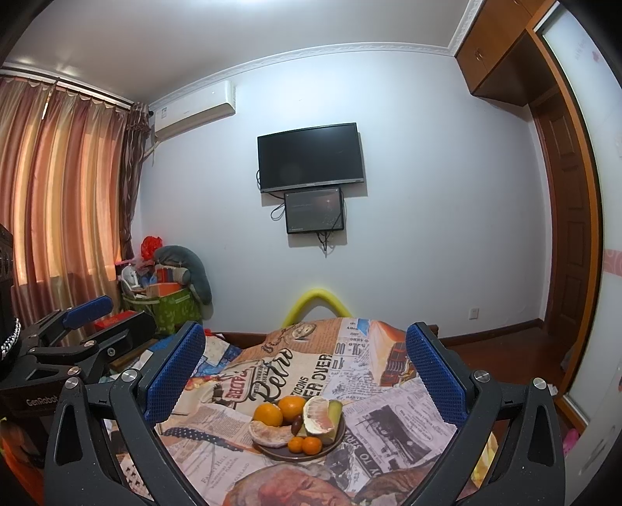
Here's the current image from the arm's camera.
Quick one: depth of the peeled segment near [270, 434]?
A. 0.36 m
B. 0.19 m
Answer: A
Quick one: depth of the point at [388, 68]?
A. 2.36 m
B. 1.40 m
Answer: B
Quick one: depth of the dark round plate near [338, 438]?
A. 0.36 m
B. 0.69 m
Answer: A
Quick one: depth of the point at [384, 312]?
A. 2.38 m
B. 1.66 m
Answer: B
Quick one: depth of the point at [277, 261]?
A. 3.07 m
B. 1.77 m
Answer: B
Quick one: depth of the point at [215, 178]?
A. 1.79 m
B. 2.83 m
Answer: A
